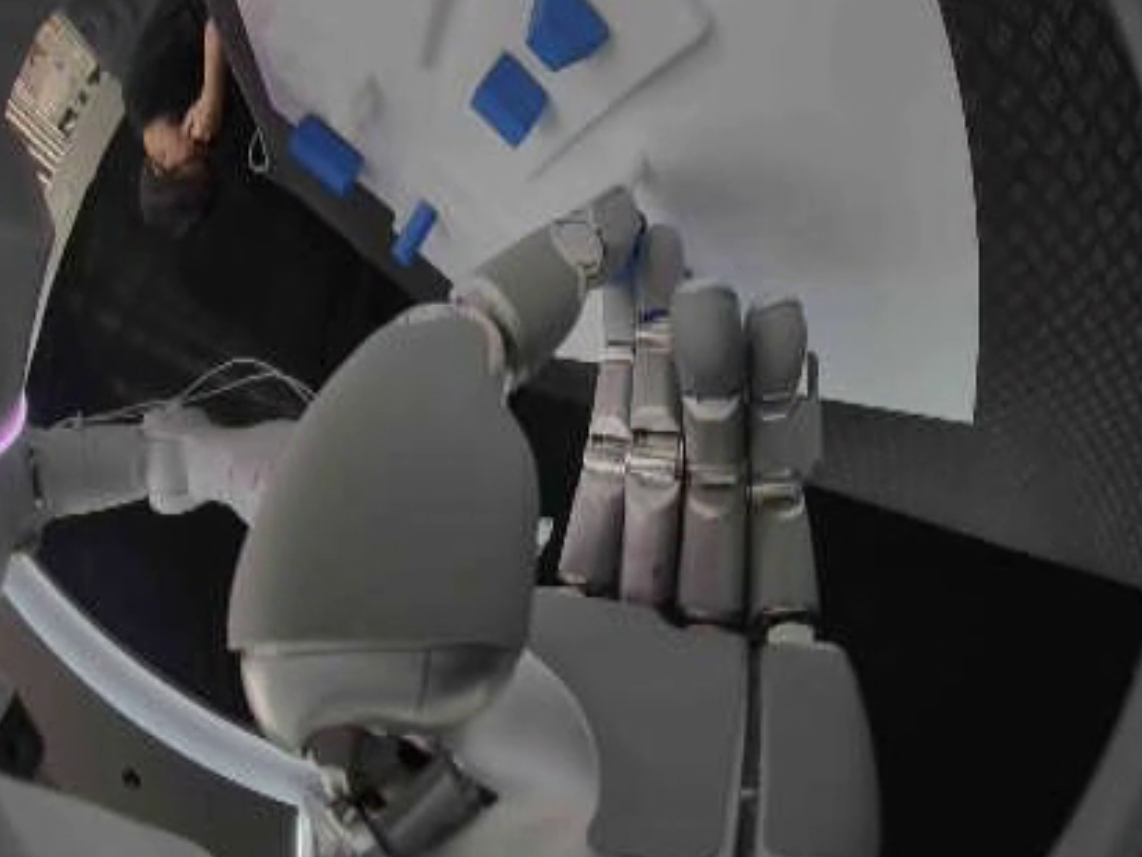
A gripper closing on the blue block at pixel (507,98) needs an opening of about 2.0 cm.
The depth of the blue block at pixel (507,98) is 11.1 cm.
